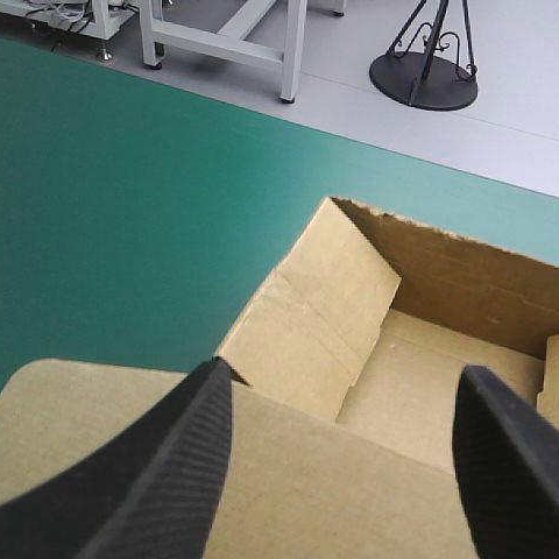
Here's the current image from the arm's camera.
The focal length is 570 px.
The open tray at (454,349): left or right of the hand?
right
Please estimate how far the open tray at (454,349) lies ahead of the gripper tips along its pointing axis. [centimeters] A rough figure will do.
34
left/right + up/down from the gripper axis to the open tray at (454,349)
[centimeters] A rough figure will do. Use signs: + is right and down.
(10, 19)
